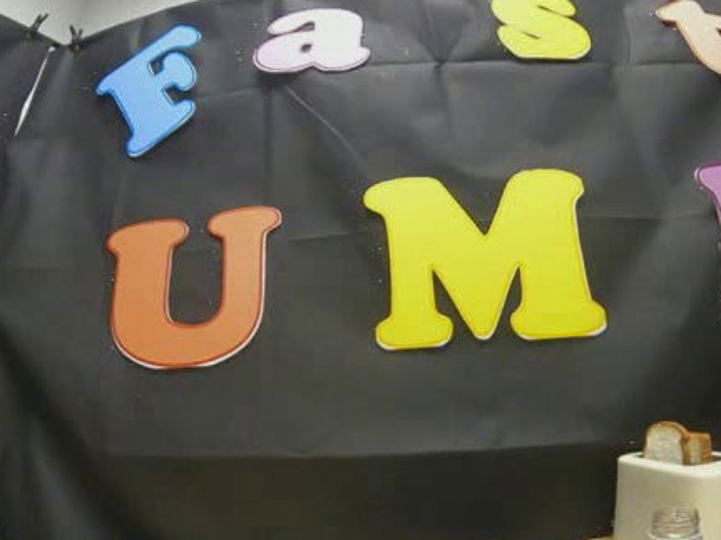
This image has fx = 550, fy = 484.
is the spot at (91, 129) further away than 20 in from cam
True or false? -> True
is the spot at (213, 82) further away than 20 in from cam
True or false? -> True
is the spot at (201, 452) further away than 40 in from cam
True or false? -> False
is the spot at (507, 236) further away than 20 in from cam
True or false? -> True
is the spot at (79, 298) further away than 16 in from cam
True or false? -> True
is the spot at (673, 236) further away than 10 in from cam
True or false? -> True
